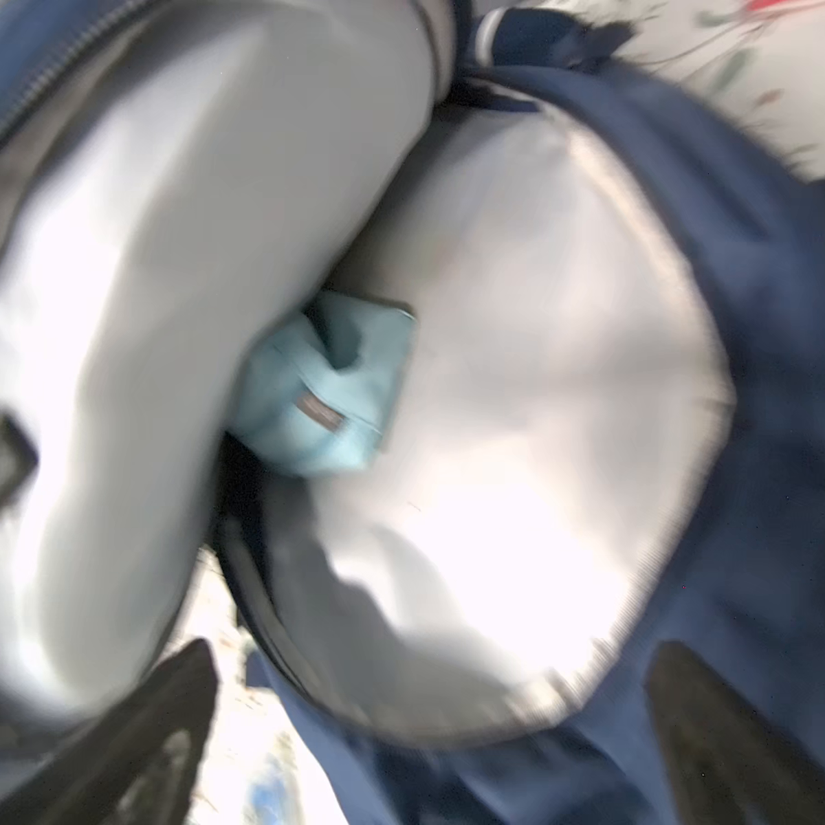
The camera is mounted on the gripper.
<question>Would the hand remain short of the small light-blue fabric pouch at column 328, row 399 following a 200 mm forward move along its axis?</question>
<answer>No</answer>
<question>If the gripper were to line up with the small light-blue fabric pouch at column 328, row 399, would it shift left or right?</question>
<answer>Left.</answer>
